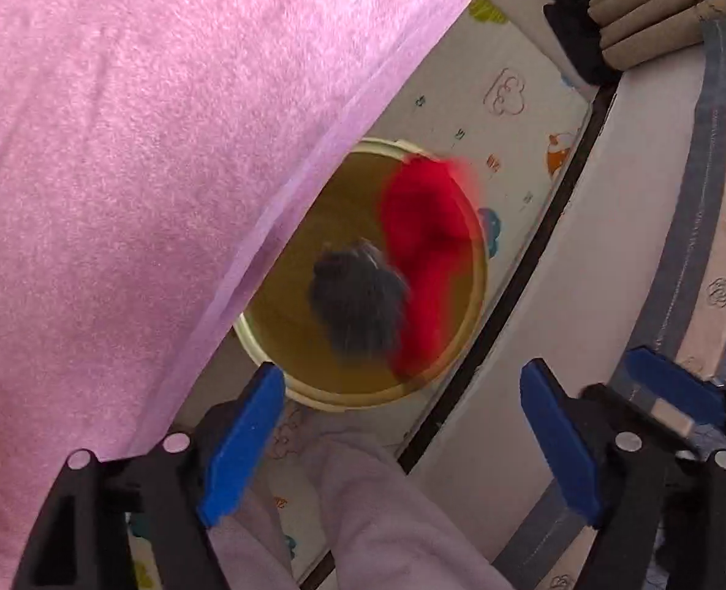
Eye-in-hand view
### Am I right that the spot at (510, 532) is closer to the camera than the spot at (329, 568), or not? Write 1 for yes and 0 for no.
1

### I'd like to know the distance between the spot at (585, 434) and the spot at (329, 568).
Approx. 84.2 cm.

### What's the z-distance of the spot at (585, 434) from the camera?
Approx. 7.4 cm.

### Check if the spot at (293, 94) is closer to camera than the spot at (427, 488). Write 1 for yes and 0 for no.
1

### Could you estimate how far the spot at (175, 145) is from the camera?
Approx. 10.9 cm.

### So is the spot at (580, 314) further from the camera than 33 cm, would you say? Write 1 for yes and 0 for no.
1

